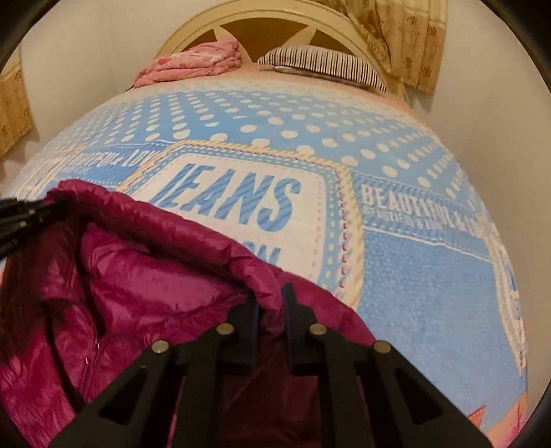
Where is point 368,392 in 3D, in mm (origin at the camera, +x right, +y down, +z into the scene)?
(35, 55, 53)

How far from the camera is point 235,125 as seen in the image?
34.4 cm

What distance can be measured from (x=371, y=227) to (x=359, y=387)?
0.193 m

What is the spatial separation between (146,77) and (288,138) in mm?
1030

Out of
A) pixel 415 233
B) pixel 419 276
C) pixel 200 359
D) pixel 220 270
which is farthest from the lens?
pixel 415 233

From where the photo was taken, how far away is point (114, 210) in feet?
0.437

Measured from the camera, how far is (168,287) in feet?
0.441

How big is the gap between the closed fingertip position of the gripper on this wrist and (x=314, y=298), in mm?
28

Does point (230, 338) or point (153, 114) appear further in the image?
point (153, 114)

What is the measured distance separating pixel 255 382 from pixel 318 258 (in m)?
0.118

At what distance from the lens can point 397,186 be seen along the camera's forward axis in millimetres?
265

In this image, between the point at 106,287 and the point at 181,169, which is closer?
the point at 106,287

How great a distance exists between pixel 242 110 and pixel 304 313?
437 millimetres

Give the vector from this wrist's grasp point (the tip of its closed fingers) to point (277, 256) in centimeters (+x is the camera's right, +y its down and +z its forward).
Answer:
(0.6, -1.9, 5.7)

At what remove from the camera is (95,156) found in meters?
0.297

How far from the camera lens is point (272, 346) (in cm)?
10.2

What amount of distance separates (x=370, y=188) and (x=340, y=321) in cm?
19.8

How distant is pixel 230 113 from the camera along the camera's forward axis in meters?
0.385

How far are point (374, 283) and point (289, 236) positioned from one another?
91 millimetres

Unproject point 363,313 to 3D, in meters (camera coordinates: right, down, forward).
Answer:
(0.077, 0.064, 0.154)

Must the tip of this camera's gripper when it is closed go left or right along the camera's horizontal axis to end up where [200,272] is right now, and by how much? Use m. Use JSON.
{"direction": "left", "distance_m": 0.048}

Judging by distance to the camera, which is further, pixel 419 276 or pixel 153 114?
pixel 153 114

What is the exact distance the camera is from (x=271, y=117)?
376mm

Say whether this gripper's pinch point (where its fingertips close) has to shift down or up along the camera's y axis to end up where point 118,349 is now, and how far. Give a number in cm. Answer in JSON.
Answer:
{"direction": "down", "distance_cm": 4.2}

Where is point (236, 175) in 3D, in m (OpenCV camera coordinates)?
(-0.041, -0.074, 0.253)

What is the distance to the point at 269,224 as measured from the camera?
0.206 metres

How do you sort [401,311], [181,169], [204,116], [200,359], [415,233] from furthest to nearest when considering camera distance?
[204,116] > [181,169] > [415,233] > [401,311] > [200,359]
